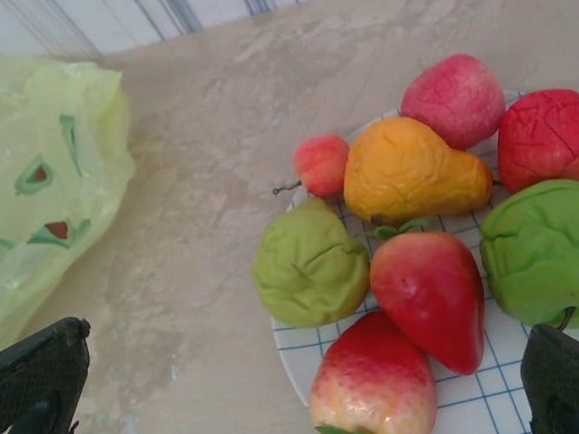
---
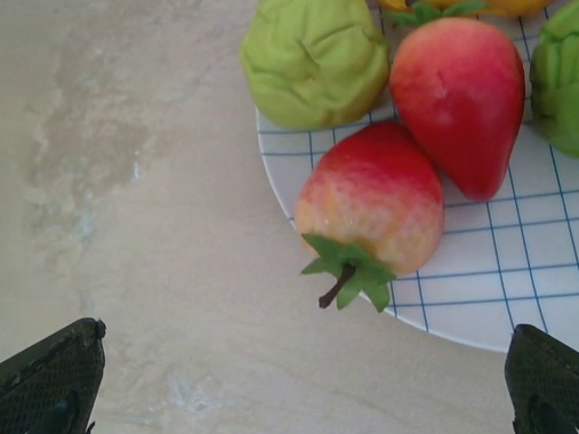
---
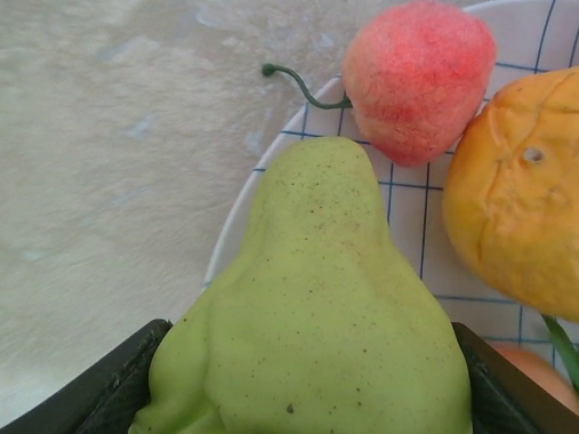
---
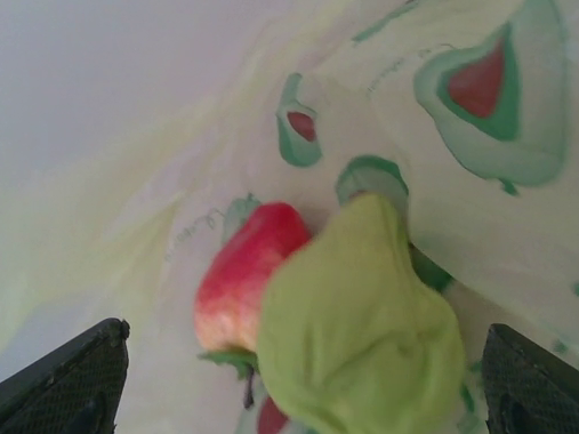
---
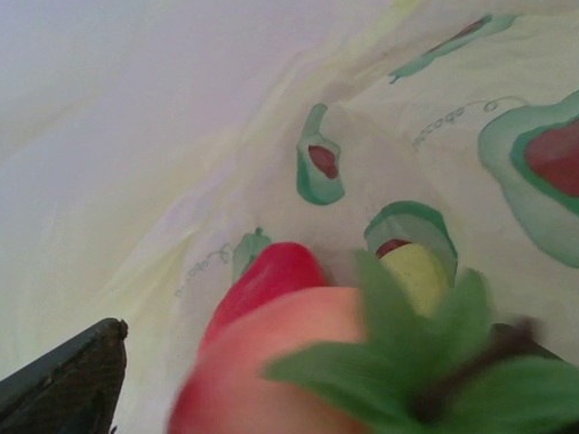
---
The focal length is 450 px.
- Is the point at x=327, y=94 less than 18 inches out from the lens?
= Yes.
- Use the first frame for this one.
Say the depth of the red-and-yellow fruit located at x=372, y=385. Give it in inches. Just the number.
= 8.0
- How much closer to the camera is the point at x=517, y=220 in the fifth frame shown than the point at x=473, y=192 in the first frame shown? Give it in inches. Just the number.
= 3.5
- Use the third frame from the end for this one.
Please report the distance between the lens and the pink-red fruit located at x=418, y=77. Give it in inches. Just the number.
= 4.2
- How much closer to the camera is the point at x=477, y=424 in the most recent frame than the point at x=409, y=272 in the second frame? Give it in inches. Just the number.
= 3.8
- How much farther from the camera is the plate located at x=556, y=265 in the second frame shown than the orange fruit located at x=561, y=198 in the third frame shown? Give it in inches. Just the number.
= 3.8
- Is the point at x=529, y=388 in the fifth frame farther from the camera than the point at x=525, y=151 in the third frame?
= No.
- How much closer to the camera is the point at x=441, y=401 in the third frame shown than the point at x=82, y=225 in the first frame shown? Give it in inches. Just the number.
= 10.3
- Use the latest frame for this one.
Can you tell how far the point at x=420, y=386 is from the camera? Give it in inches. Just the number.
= 3.4
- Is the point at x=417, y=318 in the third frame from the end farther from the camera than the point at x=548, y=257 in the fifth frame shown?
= No.
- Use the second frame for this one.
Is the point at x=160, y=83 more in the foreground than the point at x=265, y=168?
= No.
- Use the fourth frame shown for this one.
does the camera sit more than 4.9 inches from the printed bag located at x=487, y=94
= Yes.
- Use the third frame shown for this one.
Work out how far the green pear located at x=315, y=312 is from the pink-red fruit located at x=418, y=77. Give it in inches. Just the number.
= 2.5
